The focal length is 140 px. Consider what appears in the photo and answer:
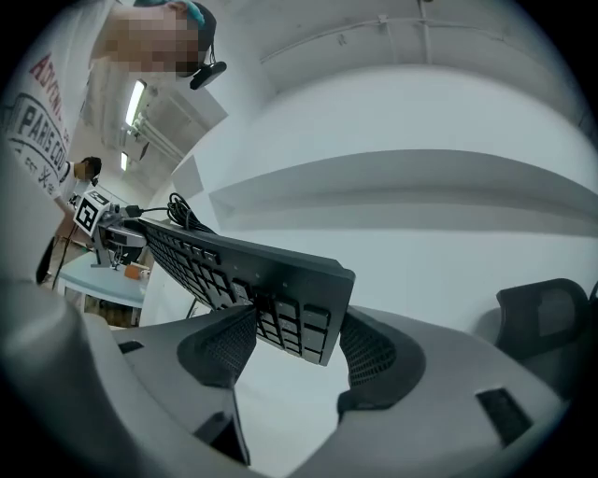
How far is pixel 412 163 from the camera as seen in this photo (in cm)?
31.0

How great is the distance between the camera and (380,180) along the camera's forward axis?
1.327ft

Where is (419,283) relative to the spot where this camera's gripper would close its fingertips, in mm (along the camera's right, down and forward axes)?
(318, 68, 185)

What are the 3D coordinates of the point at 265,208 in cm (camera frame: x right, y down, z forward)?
(-15.5, -13.2, 64.4)

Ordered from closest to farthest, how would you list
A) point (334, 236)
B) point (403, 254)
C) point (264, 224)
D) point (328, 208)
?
point (403, 254) → point (334, 236) → point (328, 208) → point (264, 224)

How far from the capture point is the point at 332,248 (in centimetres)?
43.6

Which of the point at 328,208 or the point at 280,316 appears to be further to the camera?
the point at 328,208

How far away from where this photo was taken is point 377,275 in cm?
34.8

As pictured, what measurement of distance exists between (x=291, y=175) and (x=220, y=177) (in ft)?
1.474

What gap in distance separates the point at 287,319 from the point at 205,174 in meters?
0.830

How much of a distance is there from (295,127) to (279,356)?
34.10 inches

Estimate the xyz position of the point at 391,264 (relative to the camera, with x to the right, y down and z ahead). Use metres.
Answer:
(0.252, 0.077, 0.343)

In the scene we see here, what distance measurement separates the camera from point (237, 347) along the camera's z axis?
69 mm

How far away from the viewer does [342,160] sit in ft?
1.216

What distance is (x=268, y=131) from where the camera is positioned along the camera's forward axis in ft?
2.117

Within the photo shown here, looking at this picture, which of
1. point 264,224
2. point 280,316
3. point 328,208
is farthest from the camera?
point 264,224

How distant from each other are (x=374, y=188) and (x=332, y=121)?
0.298 meters

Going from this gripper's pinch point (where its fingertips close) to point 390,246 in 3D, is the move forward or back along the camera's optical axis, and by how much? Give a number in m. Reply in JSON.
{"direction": "forward", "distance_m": 0.257}

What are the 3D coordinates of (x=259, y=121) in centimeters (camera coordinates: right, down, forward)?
(-27.8, -80.9, 81.2)

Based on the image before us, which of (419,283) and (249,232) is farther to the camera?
(249,232)

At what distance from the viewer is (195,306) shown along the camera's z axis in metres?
0.543

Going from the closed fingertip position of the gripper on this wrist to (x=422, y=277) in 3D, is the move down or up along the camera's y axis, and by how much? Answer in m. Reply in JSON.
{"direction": "down", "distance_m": 0.054}

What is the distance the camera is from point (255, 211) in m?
0.671

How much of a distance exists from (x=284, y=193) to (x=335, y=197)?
21.4cm

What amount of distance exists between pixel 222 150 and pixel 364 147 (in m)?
0.794

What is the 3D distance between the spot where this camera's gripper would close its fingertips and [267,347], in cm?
41.4

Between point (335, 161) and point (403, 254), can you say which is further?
point (335, 161)
